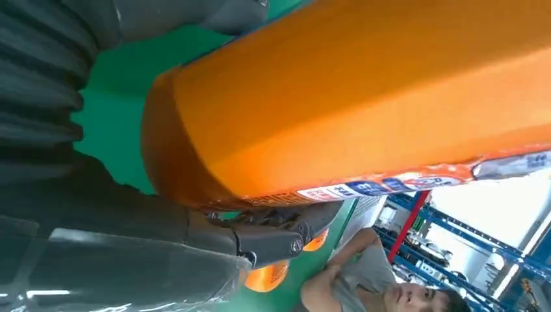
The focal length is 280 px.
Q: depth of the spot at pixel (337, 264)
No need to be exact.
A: The estimated depth of the spot at pixel (337, 264) from the camera is 101 cm.
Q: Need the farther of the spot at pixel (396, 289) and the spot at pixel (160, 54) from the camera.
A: Between the spot at pixel (396, 289) and the spot at pixel (160, 54), the one lying at greater depth is the spot at pixel (396, 289).
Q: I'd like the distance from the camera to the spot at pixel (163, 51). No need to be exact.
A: The distance between the lens and the spot at pixel (163, 51) is 20 cm.
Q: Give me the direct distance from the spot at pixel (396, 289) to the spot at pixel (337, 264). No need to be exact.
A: Measured point to point, the spot at pixel (396, 289) and the spot at pixel (337, 264) are 24 cm apart.
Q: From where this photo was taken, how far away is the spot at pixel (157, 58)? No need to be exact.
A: In camera coordinates, the spot at pixel (157, 58) has a depth of 20 cm.
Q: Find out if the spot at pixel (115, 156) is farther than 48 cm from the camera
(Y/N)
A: N
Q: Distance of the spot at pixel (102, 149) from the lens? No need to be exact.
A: Relative to the camera, the spot at pixel (102, 149) sits at a depth of 19 cm.
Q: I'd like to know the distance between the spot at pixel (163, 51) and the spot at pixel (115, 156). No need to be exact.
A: The distance from the spot at pixel (163, 51) to the spot at pixel (115, 156) is 8 cm.
